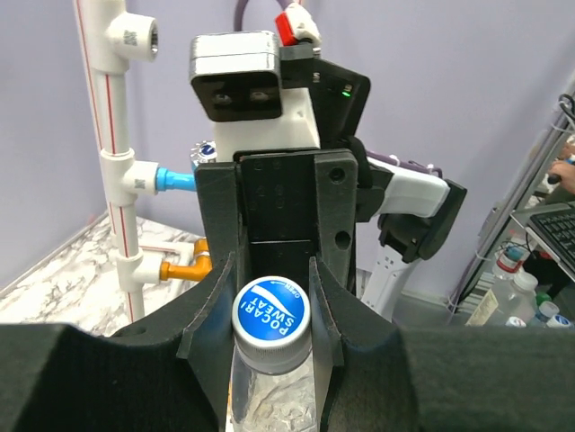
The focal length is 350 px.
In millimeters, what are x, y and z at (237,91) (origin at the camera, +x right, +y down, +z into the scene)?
(-26, -63, 171)

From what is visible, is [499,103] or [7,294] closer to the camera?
[499,103]

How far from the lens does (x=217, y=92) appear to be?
0.561 feet

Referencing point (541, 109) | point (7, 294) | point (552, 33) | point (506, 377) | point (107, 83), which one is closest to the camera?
point (506, 377)

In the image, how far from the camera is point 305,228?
20.3cm

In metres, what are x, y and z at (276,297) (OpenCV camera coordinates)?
(-0.005, 0.029, 0.132)

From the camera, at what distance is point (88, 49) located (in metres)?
0.316

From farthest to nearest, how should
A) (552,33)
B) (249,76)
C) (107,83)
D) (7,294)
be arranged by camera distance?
(7,294) → (552,33) → (107,83) → (249,76)

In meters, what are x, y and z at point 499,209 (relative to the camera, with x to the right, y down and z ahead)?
(0.476, -0.025, 0.794)

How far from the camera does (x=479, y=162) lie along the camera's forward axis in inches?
30.29

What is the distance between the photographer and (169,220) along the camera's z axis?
3.572 feet

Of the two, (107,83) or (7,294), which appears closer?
(107,83)

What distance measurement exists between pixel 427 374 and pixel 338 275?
0.465ft

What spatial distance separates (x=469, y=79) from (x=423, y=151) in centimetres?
16.8

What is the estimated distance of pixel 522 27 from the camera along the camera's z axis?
24.70 inches

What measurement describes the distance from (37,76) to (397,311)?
0.985 meters

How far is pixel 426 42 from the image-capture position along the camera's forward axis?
67.6 centimetres

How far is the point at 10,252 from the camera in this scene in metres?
0.772

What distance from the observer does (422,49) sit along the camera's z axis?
0.683m

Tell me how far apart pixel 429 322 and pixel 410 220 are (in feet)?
1.652

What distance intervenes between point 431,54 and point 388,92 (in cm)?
10.5

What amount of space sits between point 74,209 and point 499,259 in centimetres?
124.9
